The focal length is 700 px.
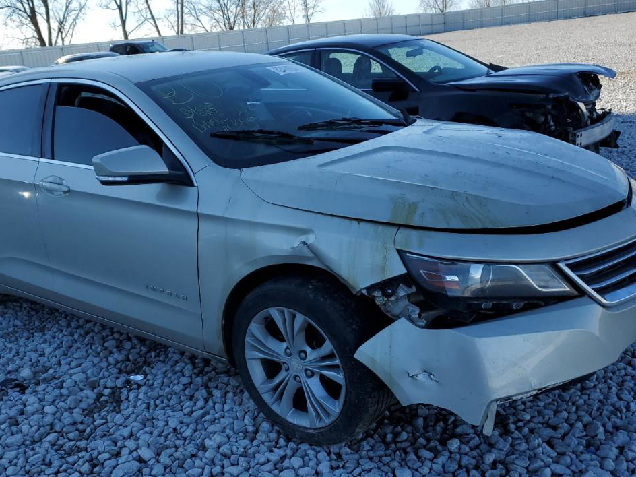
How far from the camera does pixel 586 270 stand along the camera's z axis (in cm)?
257

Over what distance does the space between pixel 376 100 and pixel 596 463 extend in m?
2.38

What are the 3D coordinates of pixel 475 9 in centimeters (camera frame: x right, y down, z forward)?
(1006, -1461, 4564)

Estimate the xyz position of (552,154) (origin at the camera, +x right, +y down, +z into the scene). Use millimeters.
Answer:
(1032, -370, 3161)

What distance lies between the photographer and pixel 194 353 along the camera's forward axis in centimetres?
337

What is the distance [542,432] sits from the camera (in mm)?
3102

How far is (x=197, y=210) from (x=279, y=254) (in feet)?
1.63

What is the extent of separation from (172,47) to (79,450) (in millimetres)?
37264

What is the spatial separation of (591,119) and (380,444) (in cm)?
478

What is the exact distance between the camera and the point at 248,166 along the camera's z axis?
307cm

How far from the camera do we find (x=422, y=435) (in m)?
3.13

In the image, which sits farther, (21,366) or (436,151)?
(21,366)

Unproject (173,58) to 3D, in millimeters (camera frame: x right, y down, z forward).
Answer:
(-822, -1020, 3950)

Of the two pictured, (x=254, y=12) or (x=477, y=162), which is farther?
(x=254, y=12)

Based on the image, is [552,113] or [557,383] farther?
[552,113]

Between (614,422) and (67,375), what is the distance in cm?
285

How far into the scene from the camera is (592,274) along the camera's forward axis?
2.59 meters

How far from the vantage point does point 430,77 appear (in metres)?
7.45

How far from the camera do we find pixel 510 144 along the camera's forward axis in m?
3.24

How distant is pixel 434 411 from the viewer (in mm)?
3297

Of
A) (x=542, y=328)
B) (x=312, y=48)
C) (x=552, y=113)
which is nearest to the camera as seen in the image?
(x=542, y=328)

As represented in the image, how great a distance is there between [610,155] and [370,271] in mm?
6723

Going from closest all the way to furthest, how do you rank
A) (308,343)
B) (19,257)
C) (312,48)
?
(308,343), (19,257), (312,48)
